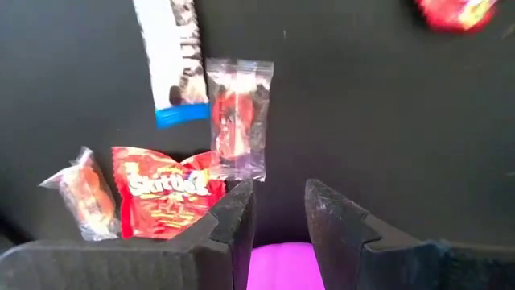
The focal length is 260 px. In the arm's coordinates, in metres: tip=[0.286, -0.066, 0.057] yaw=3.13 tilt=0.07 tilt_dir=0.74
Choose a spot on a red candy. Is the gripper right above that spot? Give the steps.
Red candy: at (170, 193)
Where the gripper would land: (280, 136)
Gap right in the picture ≈ -0.079 m
Gap up in the picture ≈ -0.043 m
Picture right, in the arm's axes = (cos(yaw), sin(yaw)) = (cos(3.13), sin(3.13)) = (-1.000, 0.012)
Picture up, in the arm's axes = (-sin(yaw), cos(yaw)) = (-0.012, -1.000)
Move = gap right × picture right + gap up × picture up = -0.079 × (-1.000, 0.012) + (-0.043) × (-0.012, -1.000) = (0.080, 0.042) m
New position = tip + move = (0.286, -0.066) + (0.080, 0.042) = (0.366, -0.024) m
Length of the move = √(0.080² + 0.042²) = 0.090 m
Lined up (within 0.02 m)? 0.090 ≥ 0.02, so no
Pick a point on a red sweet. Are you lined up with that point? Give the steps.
Red sweet: at (455, 15)
Where the gripper would land: (280, 136)
Gap right in the picture ≈ 0.085 m
Gap up in the picture ≈ 0.070 m
Picture right, in the arm's axes = (cos(yaw), sin(yaw)) = (cos(3.13), sin(3.13)) = (-1.000, 0.012)
Picture up, in the arm's axes = (-sin(yaw), cos(yaw)) = (-0.012, -1.000)
Move = gap right × picture right + gap up × picture up = 0.085 × (-1.000, 0.012) + 0.070 × (-0.012, -1.000) = (-0.086, -0.069) m
New position = tip + move = (0.286, -0.066) + (-0.086, -0.069) = (0.200, -0.135) m
Length of the move = √((-0.086)² + (-0.069)²) = 0.110 m
Lined up (within 0.02 m)? 0.110 ≥ 0.02, so no
